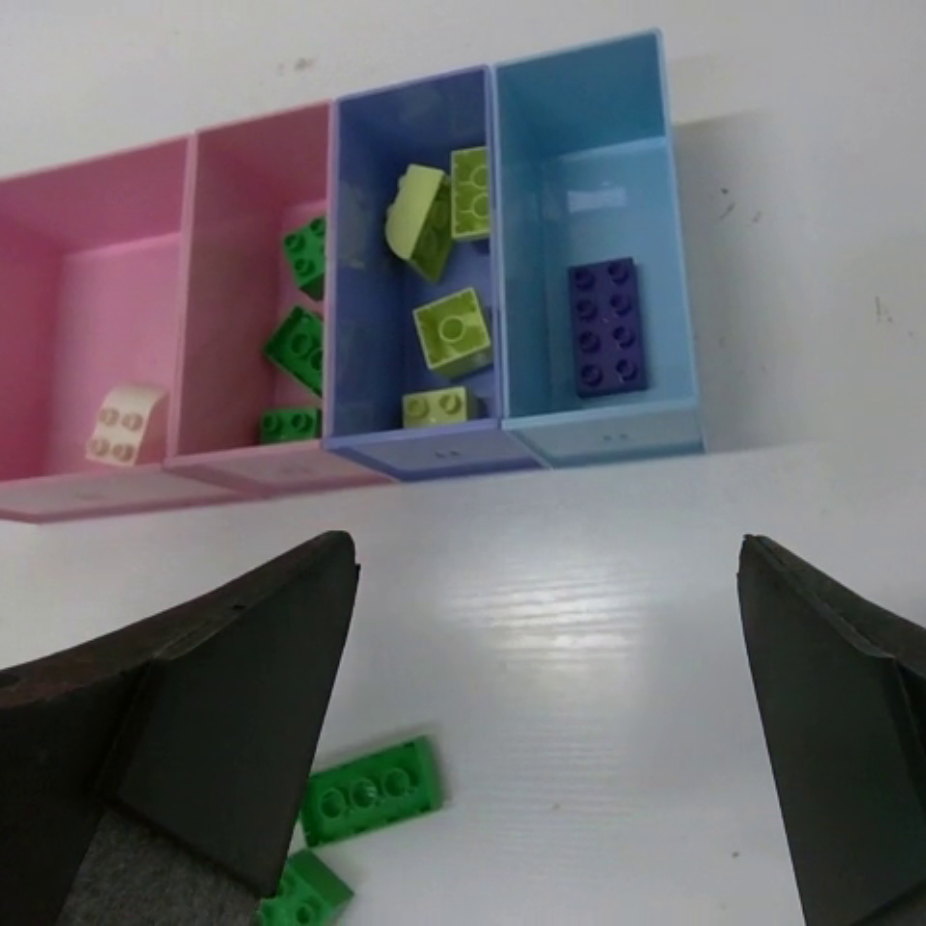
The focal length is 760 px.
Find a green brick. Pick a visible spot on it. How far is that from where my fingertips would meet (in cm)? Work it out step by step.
Where the fingertips would meet: pixel (542, 555), depth ≈ 14.9 cm
Green brick: pixel (382, 789), depth ≈ 32.9 cm
Forward = object depth - fingertip depth = 32.9 - 14.9 = 18.0 cm
Right of the fingertips ≈ -7.7 cm
Down from the fingertips ≈ 12.6 cm
Total distance = sqrt(forward^2 + right^2 + down^2) = sqrt(18.0^2 + (-7.7)^2 + 12.6^2) = 23.3 cm
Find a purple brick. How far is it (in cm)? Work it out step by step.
Location: (608, 355)
Opposite edges: (602, 263), (611, 392)
Size in pixels = sqrt((611 - 602)^2 + (392 - 263)^2) = 129 px
Physical size ≈ 6.3 cm
Distance = focal length * physical size / size in pixels = 760 * 6.3 / 129 = 37.1 cm
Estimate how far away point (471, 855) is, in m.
0.323
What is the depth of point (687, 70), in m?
0.385
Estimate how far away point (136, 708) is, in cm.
7.6
